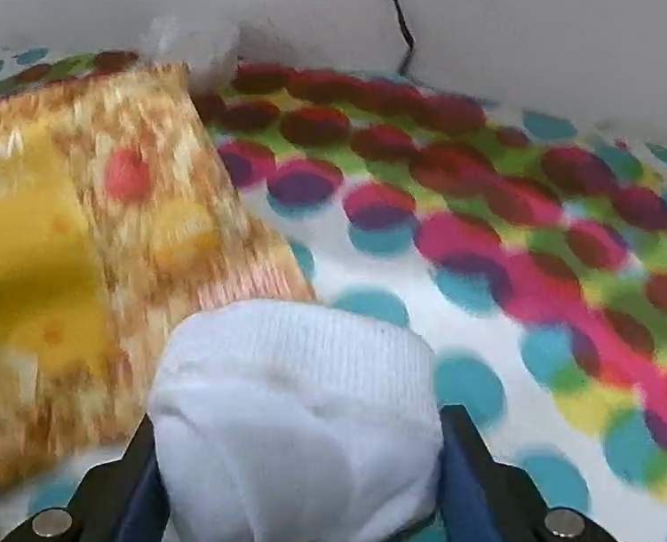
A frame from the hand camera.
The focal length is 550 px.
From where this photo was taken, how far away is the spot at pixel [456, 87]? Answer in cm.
24.2 cm.
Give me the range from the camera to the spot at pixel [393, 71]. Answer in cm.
The spot at pixel [393, 71] sits about 24.9 cm away.
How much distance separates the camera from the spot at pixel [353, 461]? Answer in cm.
9.4 cm.
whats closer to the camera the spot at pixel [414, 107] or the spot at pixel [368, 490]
I'd say the spot at pixel [368, 490].
